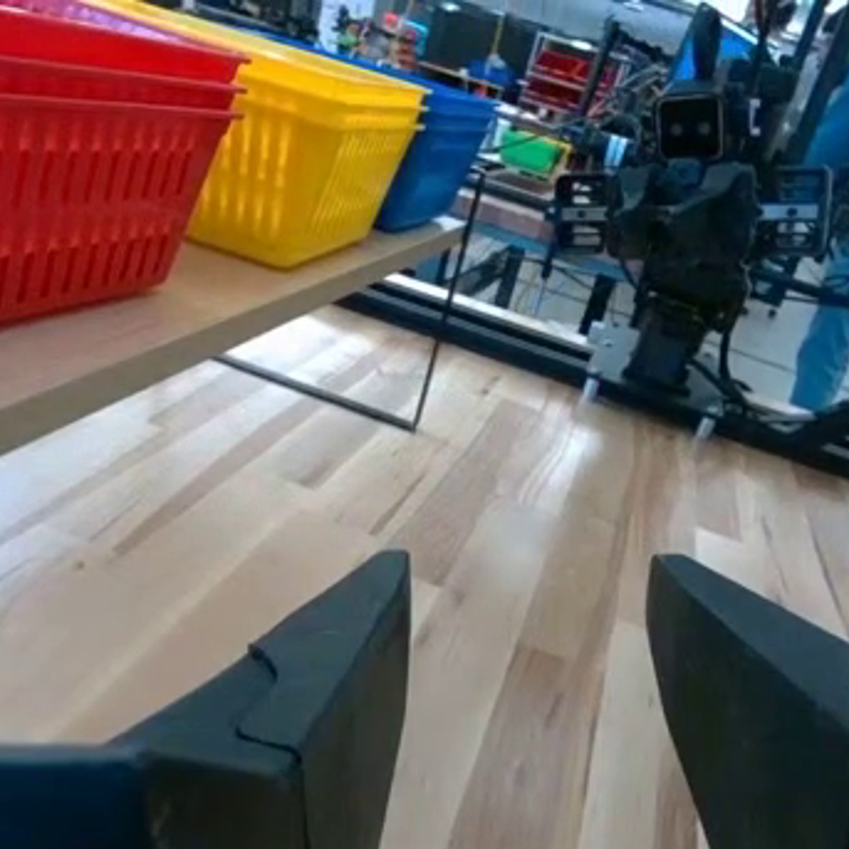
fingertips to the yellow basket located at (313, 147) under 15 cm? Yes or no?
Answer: no
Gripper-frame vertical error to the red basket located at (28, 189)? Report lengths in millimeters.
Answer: up: 50 mm
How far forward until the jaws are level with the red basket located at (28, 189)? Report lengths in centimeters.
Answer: 9.0 cm
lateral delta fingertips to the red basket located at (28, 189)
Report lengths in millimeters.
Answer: left: 109 mm
